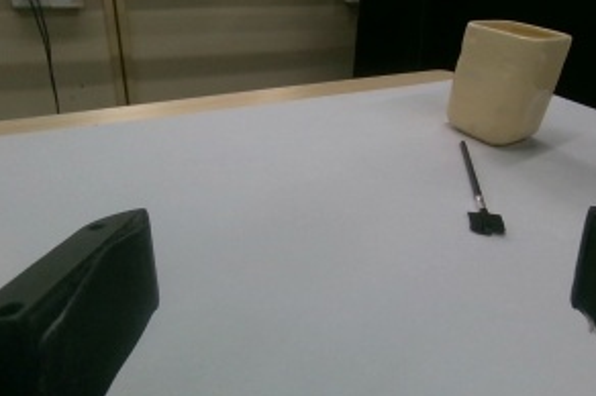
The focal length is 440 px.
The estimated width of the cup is 3.8 inches.
